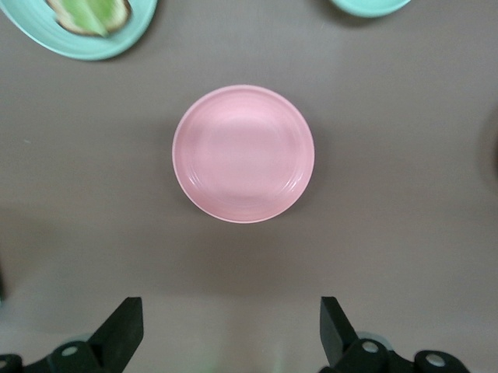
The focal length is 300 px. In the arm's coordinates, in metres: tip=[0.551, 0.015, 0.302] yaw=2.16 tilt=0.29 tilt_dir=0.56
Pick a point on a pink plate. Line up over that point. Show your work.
Pink plate: at (244, 151)
Spot straight below the gripper: (245, 156)
Gap right in the image ≈ -0.001 m
Gap up in the image ≈ 0.008 m
Image right, in the arm's axes = (cos(yaw), sin(yaw)) = (cos(2.16), sin(2.16)) = (-0.556, 0.831)
Image up, in the arm's axes = (-sin(yaw), cos(yaw)) = (-0.831, -0.556)
Move = gap right · image right + gap up · image up = -0.001 · (-0.556, 0.831) + 0.008 · (-0.831, -0.556) = (-0.006, -0.005) m
New position = tip + move = (0.551, 0.015) + (-0.006, -0.005) = (0.545, 0.010) m
Length of the move = √((-0.006)² + (-0.005)²) = 0.008 m
Lined up before the move (within 0.02 m)? 0.008 < 0.02, so yes
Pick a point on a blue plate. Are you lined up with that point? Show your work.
Blue plate: at (32, 15)
Spot straight below the gripper: (245, 156)
Gap right in the image ≈ -0.259 m
Gap up in the image ≈ 0.187 m
Image right, in the arm's axes = (cos(yaw), sin(yaw)) = (cos(2.16), sin(2.16)) = (-0.556, 0.831)
Image up, in the arm's axes = (-sin(yaw), cos(yaw)) = (-0.831, -0.556)
Move = gap right · image right + gap up · image up = -0.259 · (-0.556, 0.831) + 0.187 · (-0.831, -0.556) = (-0.011, -0.319) m
New position = tip + move = (0.551, 0.015) + (-0.011, -0.319) = (0.540, -0.304) m
Length of the move = √((-0.011)² + (-0.319)²) = 0.319 m
Lined up (within 0.02 m)? 0.319 ≥ 0.02, so no
